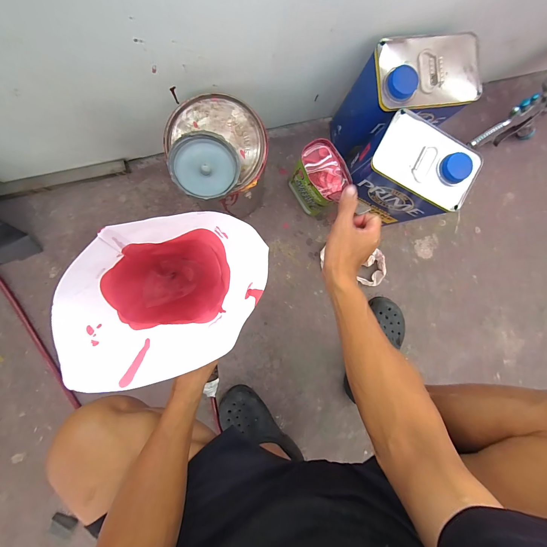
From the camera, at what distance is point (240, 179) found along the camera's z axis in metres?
0.432

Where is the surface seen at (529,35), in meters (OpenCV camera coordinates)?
(0.508, -0.471, 0.524)

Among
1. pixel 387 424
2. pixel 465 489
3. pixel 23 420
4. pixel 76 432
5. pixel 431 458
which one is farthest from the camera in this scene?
pixel 23 420

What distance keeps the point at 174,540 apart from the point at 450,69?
764mm

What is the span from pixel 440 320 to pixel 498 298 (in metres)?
0.167

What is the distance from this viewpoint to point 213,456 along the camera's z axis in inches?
16.06

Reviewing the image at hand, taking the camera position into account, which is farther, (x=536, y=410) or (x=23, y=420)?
(x=23, y=420)

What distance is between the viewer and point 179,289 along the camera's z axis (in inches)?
9.35

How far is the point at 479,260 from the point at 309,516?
0.707m

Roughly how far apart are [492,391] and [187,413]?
0.434m

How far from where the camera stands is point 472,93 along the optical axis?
417mm

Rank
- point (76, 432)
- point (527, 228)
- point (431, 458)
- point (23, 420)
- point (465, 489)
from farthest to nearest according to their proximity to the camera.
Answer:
point (527, 228) → point (23, 420) → point (76, 432) → point (431, 458) → point (465, 489)

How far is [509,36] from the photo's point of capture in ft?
1.737

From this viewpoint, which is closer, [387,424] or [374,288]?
[387,424]

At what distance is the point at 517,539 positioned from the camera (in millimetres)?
184

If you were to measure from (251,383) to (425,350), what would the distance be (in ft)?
1.541

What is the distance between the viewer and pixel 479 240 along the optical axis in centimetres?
69.1

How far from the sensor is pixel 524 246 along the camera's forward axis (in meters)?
0.702

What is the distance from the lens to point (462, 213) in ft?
2.273

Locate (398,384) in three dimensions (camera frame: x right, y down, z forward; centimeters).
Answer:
(14.8, 13.2, 31.4)

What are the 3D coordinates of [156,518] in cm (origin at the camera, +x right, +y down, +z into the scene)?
(-13.4, 28.2, 30.4)

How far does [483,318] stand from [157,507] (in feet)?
2.694

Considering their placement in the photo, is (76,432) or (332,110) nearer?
(76,432)
